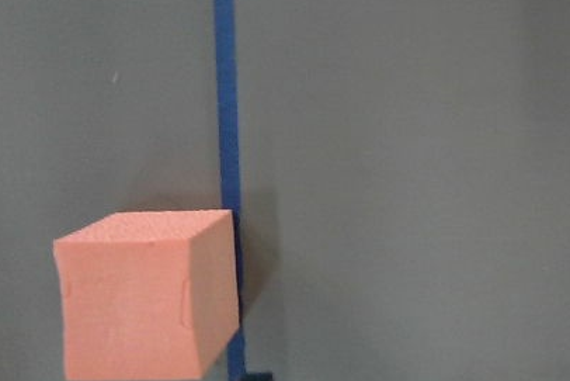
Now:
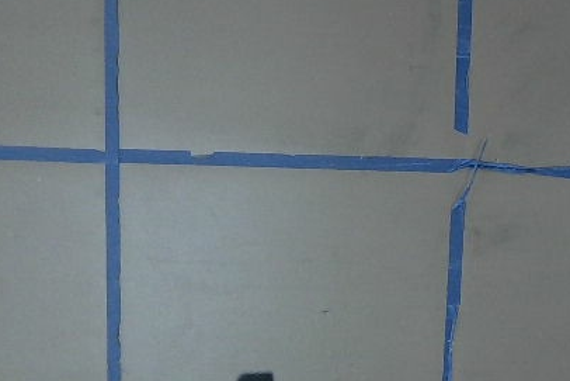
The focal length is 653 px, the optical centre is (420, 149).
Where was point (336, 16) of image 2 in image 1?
[533, 219]
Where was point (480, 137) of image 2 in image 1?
out of view
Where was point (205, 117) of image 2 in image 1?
[361, 359]
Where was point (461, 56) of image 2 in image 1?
out of view
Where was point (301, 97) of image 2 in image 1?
[488, 327]
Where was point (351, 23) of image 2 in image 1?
[554, 227]
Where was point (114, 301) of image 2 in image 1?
out of view
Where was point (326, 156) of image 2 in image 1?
out of view
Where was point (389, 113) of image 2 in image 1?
out of view
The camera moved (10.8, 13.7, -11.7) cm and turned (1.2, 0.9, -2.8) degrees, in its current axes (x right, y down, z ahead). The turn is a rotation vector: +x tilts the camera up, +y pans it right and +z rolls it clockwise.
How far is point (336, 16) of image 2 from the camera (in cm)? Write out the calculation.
Same point in image 1: (533, 219)
Lens distortion: small
With the camera's turn undone = (533, 219) rotated by (-1.2, -0.9, 2.8) degrees = (519, 238)
Disparity in y = 238 - 16 = 222 px
Pixels from centre = 238 - 149 = 89 px
Depth = (focal length * move down - pixels from centre * move ahead) / disparity = (653 * 13.7 - 89 * (-11.7)) / 222 = (8946.1 - (-1041.3)) / 222 = 9987.4 / 222 = 45.0 cm
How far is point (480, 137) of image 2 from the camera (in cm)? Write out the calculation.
Same point in image 1: out of view, so can't triangulate
Estimated depth ≈ 46.0 cm
